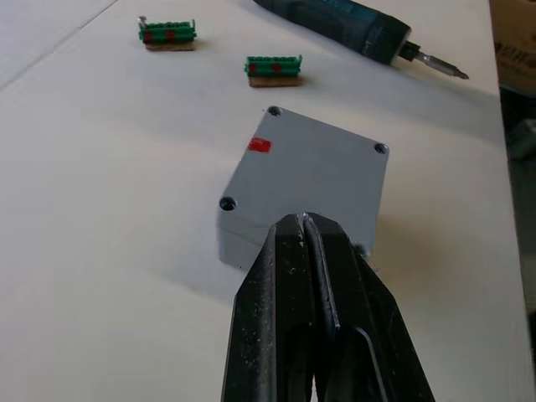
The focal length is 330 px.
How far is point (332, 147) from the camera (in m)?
0.175
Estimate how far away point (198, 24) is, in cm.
31.7
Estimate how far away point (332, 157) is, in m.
0.171
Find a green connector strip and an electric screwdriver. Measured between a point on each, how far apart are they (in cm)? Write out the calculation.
Green connector strip: at (260, 66), depth: about 27.2 cm
Electric screwdriver: at (371, 33), depth: about 29.9 cm
Gap across the image: about 11.0 cm
Depth gap = 29.9 - 27.2 = 2.7 cm
Total distance = sqrt(gap across the image^2 + depth gap^2) = sqrt(11.0^2 + 2.7^2) = 11.3 cm
